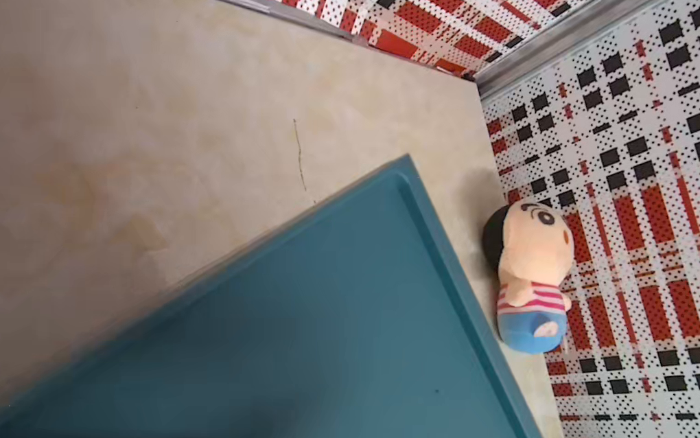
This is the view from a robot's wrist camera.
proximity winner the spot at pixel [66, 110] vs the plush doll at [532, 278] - the spot at pixel [66, 110]
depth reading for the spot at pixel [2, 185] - 27.0cm
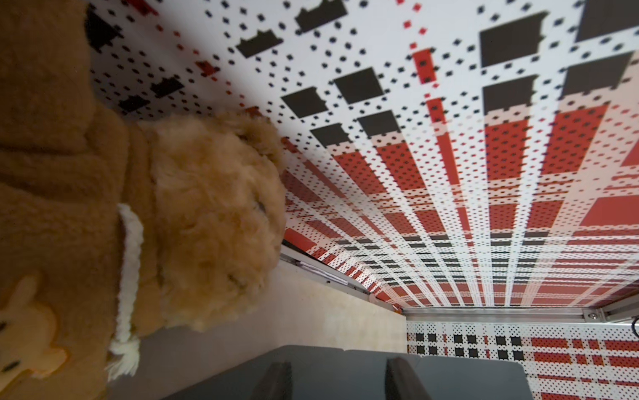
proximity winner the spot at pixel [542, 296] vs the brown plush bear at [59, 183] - the brown plush bear at [59, 183]
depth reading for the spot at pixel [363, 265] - 50.6cm
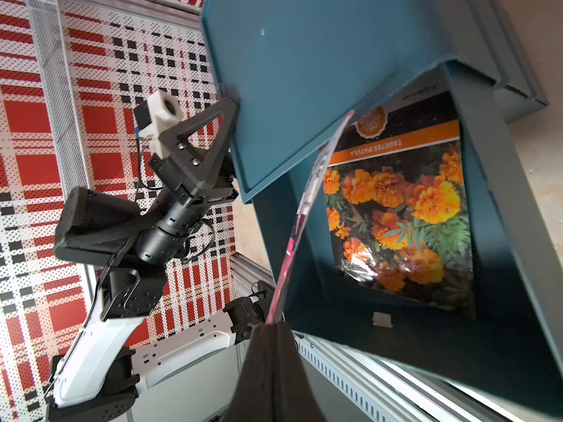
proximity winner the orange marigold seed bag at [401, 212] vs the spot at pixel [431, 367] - the spot at pixel [431, 367]
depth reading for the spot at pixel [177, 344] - 46.9cm
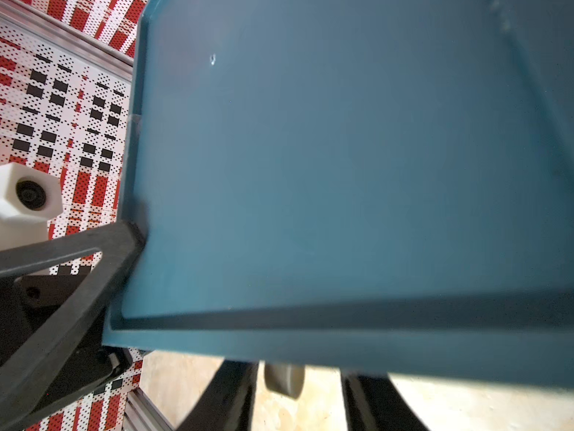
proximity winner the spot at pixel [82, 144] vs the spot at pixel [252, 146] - the spot at pixel [252, 146]
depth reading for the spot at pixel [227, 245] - 7.9cm
